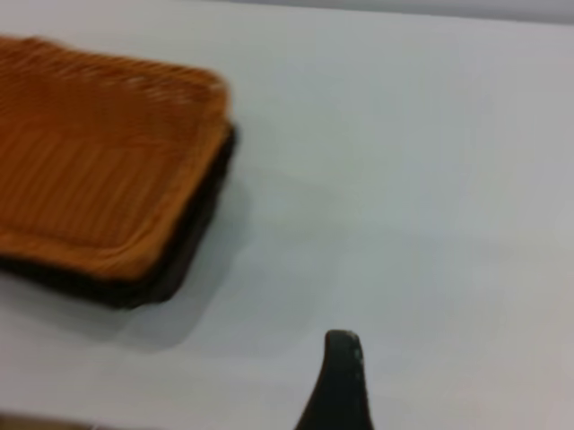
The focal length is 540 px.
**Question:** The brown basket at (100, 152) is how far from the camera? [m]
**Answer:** 0.561 m

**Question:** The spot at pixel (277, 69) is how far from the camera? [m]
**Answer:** 0.688 m

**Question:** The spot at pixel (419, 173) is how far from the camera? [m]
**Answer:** 0.590 m

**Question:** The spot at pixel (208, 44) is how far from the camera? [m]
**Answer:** 0.719 m

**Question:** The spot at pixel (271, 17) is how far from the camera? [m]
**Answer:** 0.747 m

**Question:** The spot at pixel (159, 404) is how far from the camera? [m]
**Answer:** 0.464 m

